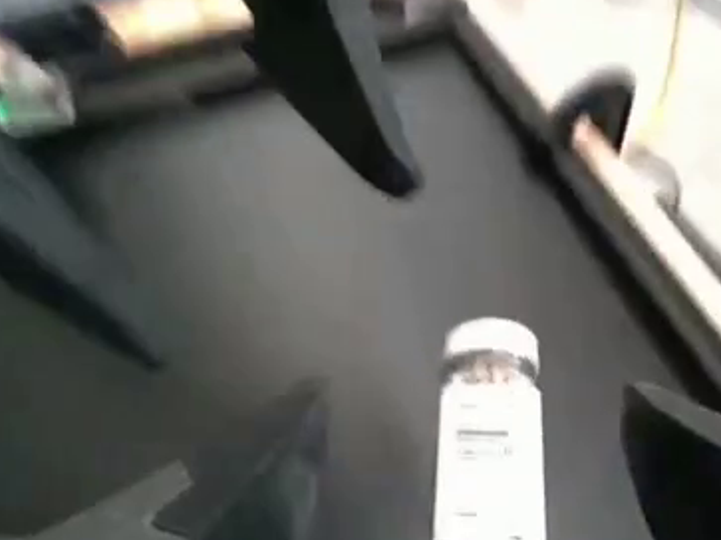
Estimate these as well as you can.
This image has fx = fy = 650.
Give me the range from the camera to point <6, 338>.
A) 1.010m B) 1.647m C) 0.619m D) 0.379m
Answer: D) 0.379m
Give me the range from the camera to point <680, 6>.
A) 4.047m B) 1.937m
Answer: B) 1.937m
Give me the range from the camera to point <209, 461>.
A) 0.142m B) 0.075m
Answer: B) 0.075m
Give me the range from the camera to point <420, 64>.
A) 0.506m B) 0.311m
Answer: A) 0.506m
Give me the range from the camera to point <612, 427>.
A) 0.292m B) 0.187m
Answer: A) 0.292m
Give me the range from the camera to point <696, 179>.
A) 3.132m B) 1.501m
Answer: B) 1.501m
How far into the scene is point <346, 300>, counting from the camera?
A) 0.364m B) 0.232m C) 0.149m D) 0.095m
Answer: A) 0.364m
